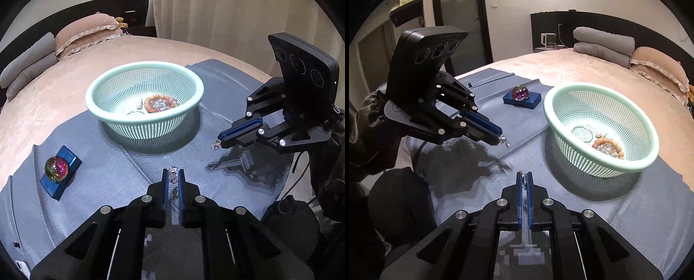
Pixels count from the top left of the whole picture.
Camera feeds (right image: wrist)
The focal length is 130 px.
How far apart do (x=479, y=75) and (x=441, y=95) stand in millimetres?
503

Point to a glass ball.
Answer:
(520, 92)

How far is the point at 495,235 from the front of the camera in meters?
0.06

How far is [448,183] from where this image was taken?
19.2 centimetres

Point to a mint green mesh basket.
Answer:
(650, 137)

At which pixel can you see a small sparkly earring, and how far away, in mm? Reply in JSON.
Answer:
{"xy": [504, 139], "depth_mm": 170}

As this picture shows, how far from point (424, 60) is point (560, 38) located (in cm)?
200.4

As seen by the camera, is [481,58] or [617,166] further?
[481,58]

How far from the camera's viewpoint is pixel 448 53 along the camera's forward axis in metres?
0.11

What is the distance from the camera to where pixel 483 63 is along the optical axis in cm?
157.1

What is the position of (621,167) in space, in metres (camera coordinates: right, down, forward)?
(0.103, 0.025, 0.106)

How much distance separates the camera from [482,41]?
133.9 cm

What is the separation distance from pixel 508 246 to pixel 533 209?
0.10 meters

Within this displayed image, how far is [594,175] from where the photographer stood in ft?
0.56

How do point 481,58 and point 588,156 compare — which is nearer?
point 588,156

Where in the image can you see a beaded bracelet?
(607, 146)

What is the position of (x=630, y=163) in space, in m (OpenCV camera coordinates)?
(0.119, 0.022, 0.105)

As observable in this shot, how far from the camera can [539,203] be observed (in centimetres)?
8.1

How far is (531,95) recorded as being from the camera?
12.47 inches

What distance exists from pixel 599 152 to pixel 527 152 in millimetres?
126

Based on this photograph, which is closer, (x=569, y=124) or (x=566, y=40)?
(x=569, y=124)
